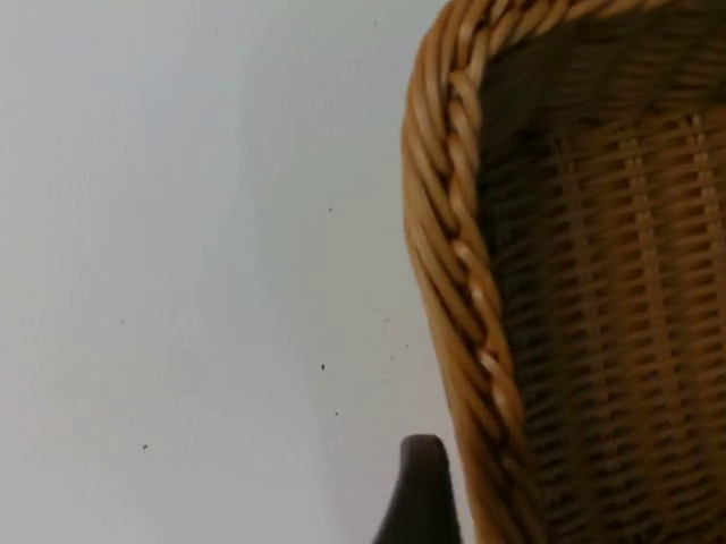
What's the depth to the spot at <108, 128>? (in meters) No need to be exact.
Approximately 0.19 meters.
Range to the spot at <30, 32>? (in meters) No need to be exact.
Approximately 0.18 meters.
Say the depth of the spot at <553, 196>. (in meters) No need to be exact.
Approximately 0.21 meters.
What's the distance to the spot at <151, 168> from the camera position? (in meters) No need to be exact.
Approximately 0.19 meters.
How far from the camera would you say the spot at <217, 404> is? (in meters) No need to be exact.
Approximately 0.20 meters.
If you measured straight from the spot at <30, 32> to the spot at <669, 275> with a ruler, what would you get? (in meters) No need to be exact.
Approximately 0.20 meters.
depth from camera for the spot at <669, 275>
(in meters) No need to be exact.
Approximately 0.22 meters.
